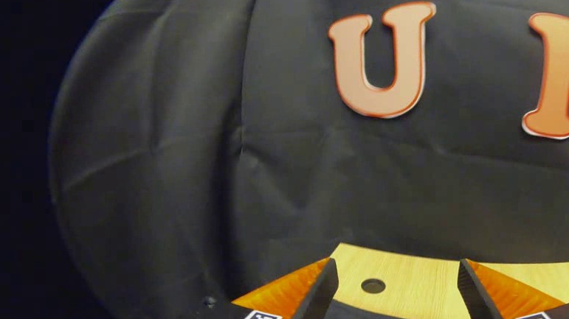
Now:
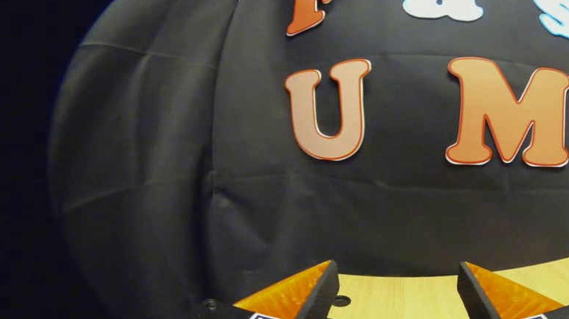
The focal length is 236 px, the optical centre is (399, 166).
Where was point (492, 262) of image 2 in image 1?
[549, 253]
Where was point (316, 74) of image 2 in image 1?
[365, 20]
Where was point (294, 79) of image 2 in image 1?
[339, 26]
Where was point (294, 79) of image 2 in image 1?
[338, 27]
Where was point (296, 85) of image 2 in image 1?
[341, 33]
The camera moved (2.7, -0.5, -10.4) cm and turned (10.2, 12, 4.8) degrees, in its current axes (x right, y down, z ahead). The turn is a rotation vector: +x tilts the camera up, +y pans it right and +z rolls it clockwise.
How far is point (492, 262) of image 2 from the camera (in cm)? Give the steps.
Same point in image 1: (549, 253)
Lens distortion: too large to triangulate
Estimated depth ≈ 61.4 cm
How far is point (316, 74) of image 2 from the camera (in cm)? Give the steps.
Same point in image 1: (365, 20)
Lens distortion: too large to triangulate
Estimated depth ≈ 60.4 cm
